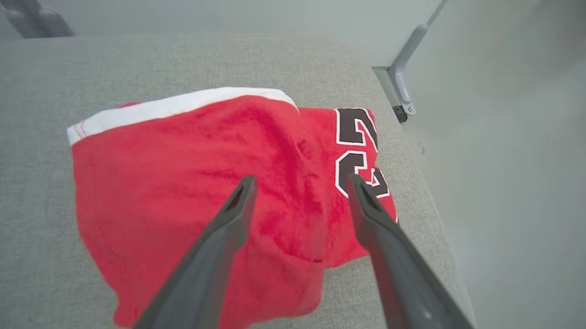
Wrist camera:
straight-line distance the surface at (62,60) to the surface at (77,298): 24.4 cm
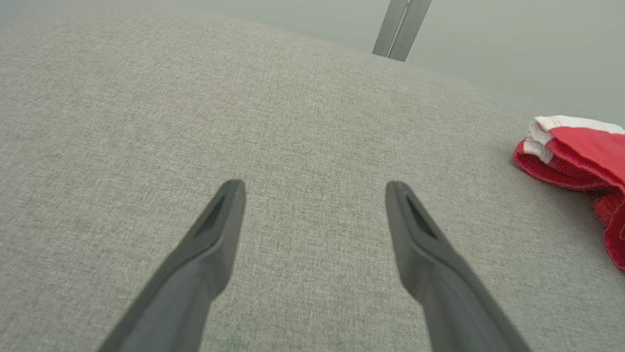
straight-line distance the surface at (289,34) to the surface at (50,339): 36.1 cm
